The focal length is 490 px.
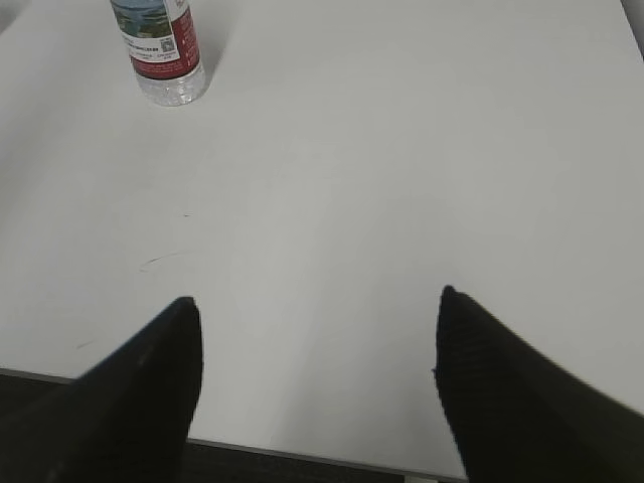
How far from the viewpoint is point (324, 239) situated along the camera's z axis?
1.261 ft

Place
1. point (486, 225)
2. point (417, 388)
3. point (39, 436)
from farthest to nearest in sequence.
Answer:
1. point (486, 225)
2. point (417, 388)
3. point (39, 436)

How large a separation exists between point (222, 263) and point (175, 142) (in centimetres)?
13.6

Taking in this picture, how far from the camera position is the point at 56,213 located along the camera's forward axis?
15.34 inches

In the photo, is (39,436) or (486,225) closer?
(39,436)

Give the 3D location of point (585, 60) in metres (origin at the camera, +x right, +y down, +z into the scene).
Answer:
(0.276, -0.173, 0.527)

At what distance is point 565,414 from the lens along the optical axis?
0.072 metres

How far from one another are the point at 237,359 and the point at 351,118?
0.818 feet

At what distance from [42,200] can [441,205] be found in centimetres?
32.1

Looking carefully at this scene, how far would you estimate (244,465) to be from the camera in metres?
0.287

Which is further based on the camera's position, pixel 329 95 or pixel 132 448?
pixel 329 95

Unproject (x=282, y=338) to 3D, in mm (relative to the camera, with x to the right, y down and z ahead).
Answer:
(-29, 78, 337)

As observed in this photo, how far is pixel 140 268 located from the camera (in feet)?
1.193

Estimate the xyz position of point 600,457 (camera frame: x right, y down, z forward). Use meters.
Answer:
(0.035, 0.029, 0.062)

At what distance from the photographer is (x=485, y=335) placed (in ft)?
0.314

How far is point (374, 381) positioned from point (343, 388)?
0.069 feet

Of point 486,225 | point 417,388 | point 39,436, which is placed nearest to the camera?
point 39,436

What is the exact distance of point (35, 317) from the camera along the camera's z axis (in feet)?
1.111

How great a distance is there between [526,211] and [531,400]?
35.6cm

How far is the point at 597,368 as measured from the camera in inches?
13.10

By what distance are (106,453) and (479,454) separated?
0.217 feet

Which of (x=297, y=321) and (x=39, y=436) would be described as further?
(x=297, y=321)

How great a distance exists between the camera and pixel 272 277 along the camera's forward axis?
0.363 metres
